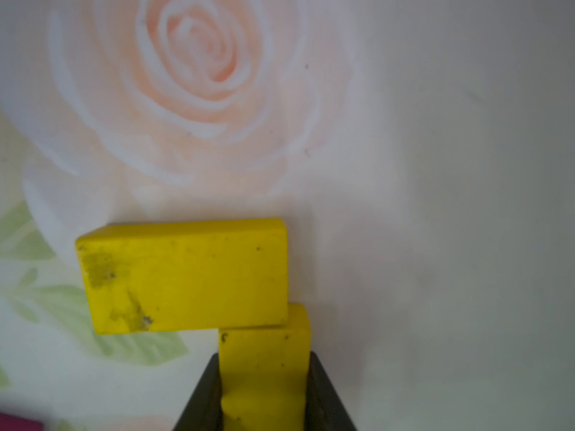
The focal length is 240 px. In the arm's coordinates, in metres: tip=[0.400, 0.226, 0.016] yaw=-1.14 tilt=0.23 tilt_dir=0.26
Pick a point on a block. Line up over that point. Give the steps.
Block: at (174, 276)
Spot straight below the gripper: (264, 363)
Gap right in the image ≈ -0.027 m
Gap up in the image ≈ 0.041 m
Image right, in the arm's axes = (cos(yaw), sin(yaw)) = (cos(-1.14), sin(-1.14)) = (0.418, -0.909)
Image up, in the arm's axes = (-sin(yaw), cos(yaw)) = (0.909, 0.418)
Move = gap right × image right + gap up × image up = -0.027 × (0.418, -0.909) + 0.041 × (0.909, 0.418) = (0.026, 0.042) m
Target = tip + move = (0.400, 0.226) + (0.026, 0.042) = (0.426, 0.268) m
Length of the move = √(0.026² + 0.042²) = 0.049 m
Lined up before the move (within 0.02 m)? 0.049 ≥ 0.02, so no
